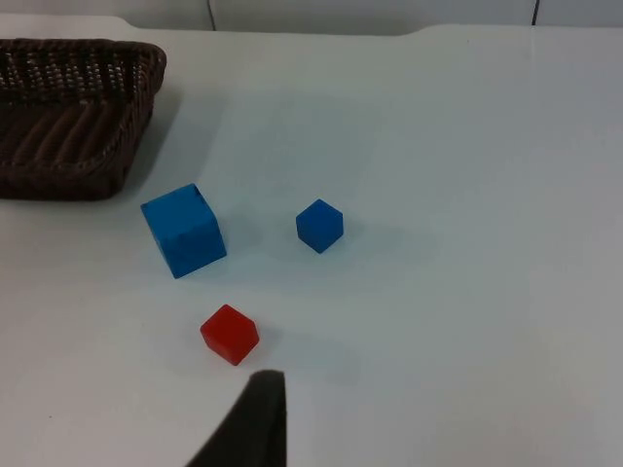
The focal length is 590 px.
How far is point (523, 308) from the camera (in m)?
0.457
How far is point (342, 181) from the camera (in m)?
0.565
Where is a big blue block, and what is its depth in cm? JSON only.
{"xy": [183, 230], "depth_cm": 47.0}
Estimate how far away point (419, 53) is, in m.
0.693
